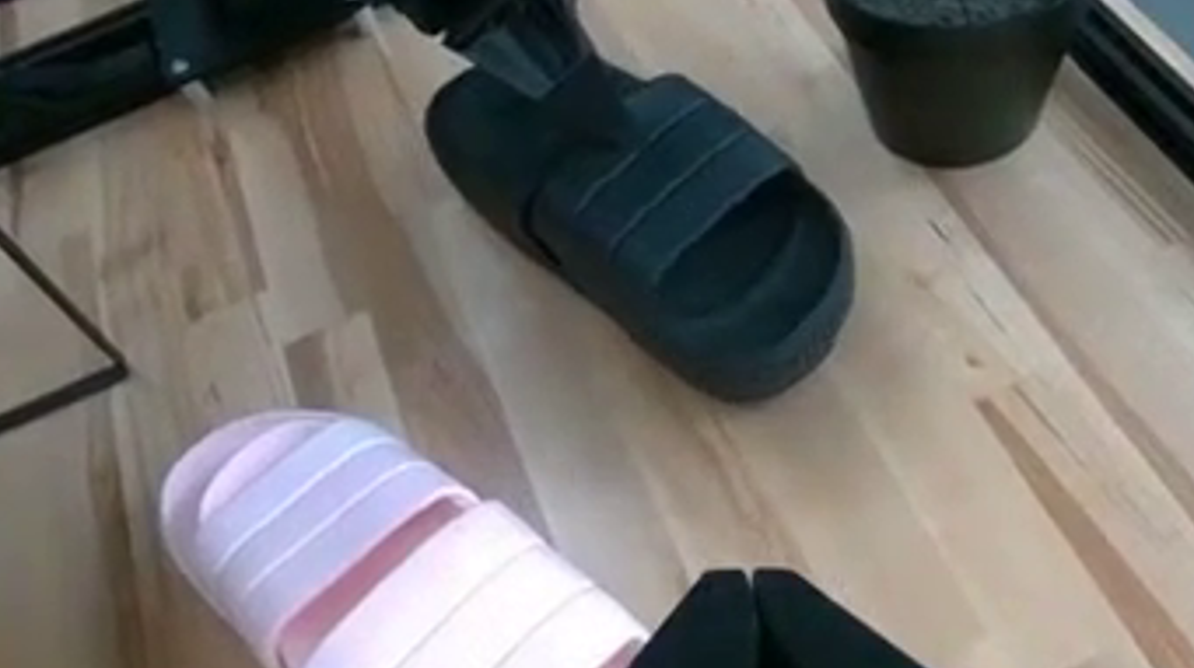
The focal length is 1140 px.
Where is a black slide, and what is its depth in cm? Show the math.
Position in the image: (681, 225)
Edge pixels: (578, 291), (727, 105)
Size in the image = √((727 - 578)² + (291 - 105)²) = 238 px
Actual size ≈ 9.9 cm
Depth = focal length × actual size / size in the image = 1140 × 9.9 / 238 = 47.4 cm
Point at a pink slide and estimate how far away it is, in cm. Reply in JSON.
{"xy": [446, 648], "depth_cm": 35.3}
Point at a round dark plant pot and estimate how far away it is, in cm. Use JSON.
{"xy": [954, 82], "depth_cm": 48.8}
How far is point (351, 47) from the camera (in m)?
0.686
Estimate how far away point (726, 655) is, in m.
0.084
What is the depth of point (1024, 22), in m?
0.459
